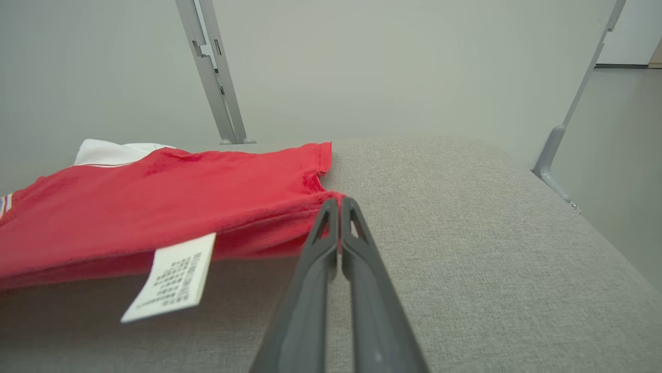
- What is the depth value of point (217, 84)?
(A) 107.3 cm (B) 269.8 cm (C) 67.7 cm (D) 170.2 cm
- (C)
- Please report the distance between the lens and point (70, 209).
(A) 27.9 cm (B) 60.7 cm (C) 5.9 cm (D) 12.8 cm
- (A)
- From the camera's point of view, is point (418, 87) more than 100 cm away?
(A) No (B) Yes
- (A)
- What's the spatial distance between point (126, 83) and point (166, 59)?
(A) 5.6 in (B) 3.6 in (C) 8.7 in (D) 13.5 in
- (A)
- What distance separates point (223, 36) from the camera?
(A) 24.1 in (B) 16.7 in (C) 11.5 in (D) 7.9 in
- (A)
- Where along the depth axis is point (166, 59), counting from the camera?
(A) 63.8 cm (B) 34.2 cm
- (A)
